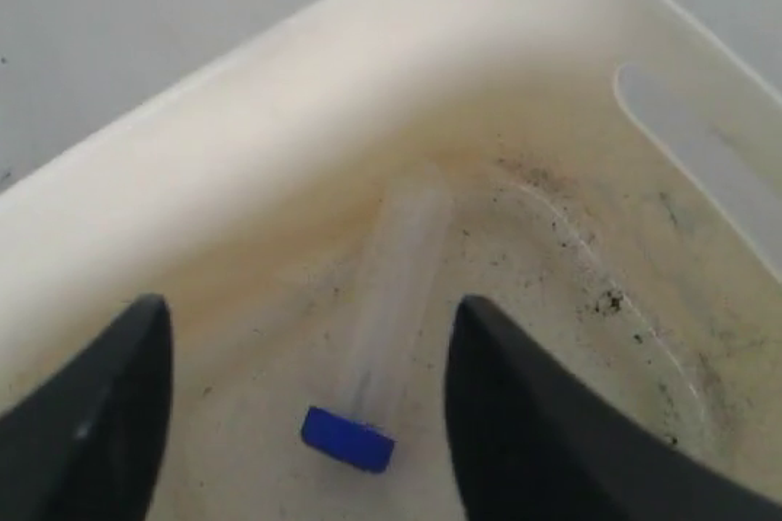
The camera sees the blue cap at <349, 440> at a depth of 0.279 meters.
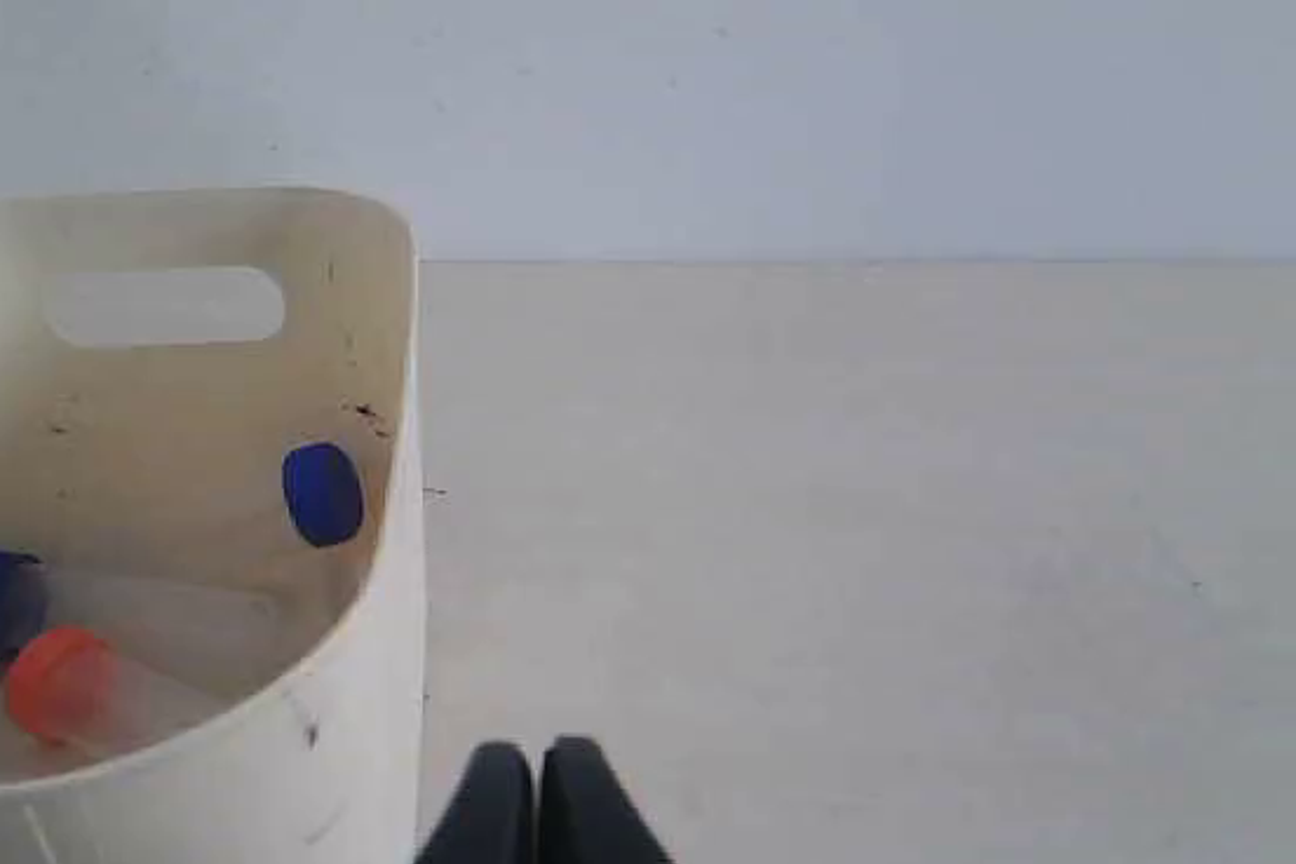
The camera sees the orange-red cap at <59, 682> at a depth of 0.360 meters.
